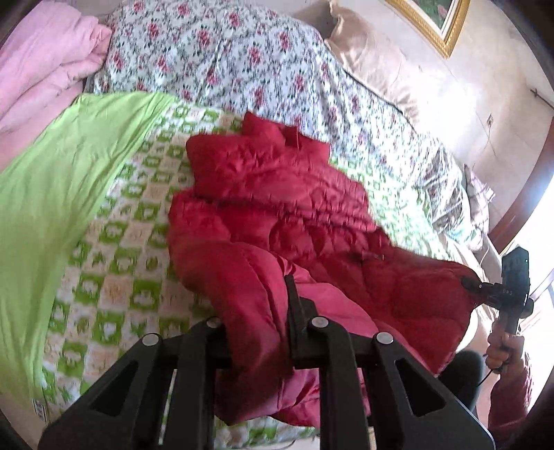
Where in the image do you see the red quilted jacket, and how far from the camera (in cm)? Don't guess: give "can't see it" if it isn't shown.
[287, 215], 38.1 centimeters
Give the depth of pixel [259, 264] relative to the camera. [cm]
11.3
